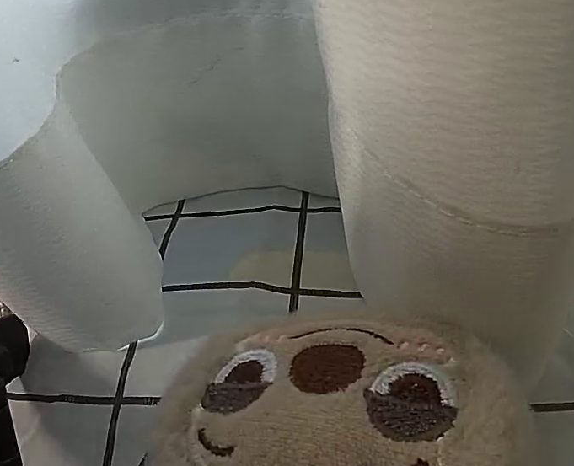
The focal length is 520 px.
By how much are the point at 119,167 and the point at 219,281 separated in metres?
0.059

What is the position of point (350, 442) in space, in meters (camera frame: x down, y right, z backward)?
(0.034, 0.010, -0.079)

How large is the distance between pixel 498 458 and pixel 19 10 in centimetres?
14.2

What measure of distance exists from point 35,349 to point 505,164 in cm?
14.6

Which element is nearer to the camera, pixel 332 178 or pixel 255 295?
pixel 255 295

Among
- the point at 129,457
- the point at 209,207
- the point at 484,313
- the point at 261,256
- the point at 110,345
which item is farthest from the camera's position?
the point at 209,207

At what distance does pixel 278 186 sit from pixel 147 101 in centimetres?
5.8

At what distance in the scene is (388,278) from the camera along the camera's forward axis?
0.357ft

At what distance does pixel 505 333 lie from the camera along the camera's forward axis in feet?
0.311

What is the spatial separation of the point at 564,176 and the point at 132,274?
111 mm

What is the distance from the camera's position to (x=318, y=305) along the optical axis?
15.2 centimetres

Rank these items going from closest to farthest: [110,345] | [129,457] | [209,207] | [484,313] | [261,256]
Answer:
[484,313]
[129,457]
[110,345]
[261,256]
[209,207]

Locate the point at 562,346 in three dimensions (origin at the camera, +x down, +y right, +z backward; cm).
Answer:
(3.1, 8.0, -13.2)

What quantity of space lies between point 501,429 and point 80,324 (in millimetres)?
112

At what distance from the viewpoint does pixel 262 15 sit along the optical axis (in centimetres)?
14.9

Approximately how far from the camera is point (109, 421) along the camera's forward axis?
0.130m

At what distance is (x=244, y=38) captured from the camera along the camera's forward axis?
0.509ft

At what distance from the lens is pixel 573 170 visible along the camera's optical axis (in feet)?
0.217

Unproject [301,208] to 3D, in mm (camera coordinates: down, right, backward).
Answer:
(-9, 5, -185)

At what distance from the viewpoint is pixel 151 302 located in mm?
146

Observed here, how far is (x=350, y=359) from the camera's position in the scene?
93mm

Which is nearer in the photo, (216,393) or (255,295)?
(216,393)

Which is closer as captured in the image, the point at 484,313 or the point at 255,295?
the point at 484,313
